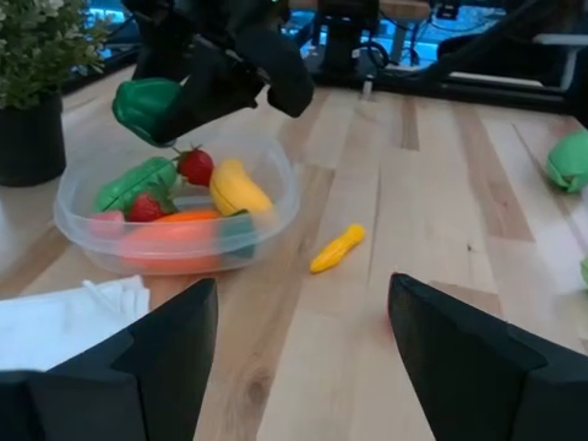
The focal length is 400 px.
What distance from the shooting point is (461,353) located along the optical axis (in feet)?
0.247

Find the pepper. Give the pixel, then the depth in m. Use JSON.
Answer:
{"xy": [150, 109], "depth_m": 0.284}

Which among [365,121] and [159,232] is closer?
[159,232]

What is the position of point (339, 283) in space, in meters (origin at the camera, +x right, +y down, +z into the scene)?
(0.032, 0.045, 0.289)

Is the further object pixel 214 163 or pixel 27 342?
pixel 214 163

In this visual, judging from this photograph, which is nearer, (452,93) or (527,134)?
(527,134)

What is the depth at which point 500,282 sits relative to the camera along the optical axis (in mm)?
306

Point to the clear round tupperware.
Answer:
(273,214)

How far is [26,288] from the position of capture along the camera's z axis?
0.254 metres

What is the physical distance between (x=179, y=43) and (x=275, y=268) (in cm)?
19.2

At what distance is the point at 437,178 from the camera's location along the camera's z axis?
1.416ft

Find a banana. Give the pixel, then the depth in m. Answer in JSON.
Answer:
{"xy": [240, 194], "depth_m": 0.310}

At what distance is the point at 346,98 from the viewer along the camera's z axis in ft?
2.042

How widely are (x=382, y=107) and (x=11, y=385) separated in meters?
0.617

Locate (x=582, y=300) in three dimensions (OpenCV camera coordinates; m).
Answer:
(0.207, 0.058, 0.299)

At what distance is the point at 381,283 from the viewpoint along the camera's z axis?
0.961 ft

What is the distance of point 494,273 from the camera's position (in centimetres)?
31.4

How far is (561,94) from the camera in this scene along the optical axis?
635 mm

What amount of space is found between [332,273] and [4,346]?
213mm

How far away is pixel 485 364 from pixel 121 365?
0.194 ft
